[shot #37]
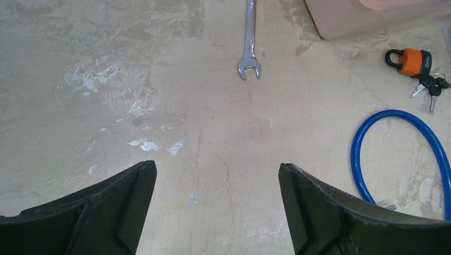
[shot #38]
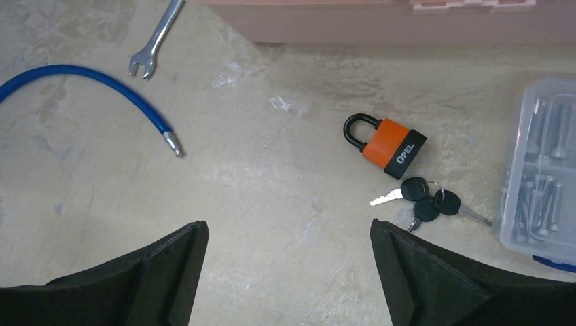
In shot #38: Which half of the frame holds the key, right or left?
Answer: Right
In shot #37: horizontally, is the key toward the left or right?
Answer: Right
